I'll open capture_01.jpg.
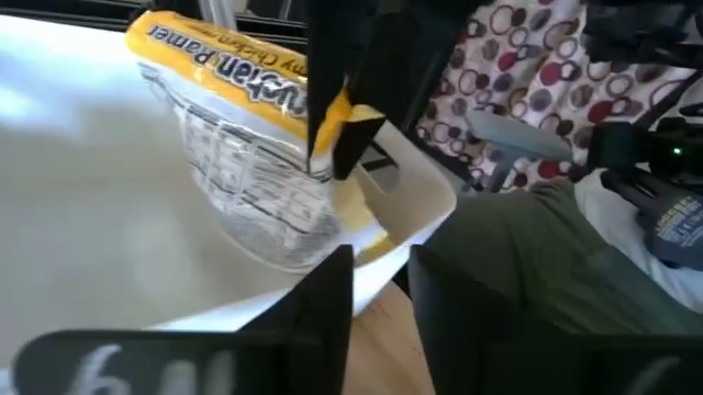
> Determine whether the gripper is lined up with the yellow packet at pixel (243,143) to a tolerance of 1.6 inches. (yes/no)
No
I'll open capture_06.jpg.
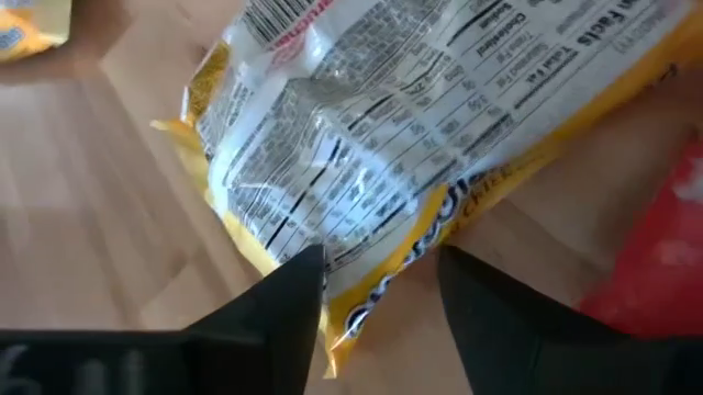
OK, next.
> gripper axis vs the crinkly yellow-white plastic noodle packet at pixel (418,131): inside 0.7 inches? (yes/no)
No
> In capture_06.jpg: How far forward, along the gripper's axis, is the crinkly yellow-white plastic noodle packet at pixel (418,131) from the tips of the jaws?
Estimated 0.4 inches.
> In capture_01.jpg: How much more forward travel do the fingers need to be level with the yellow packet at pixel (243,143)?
2.0 inches ahead.
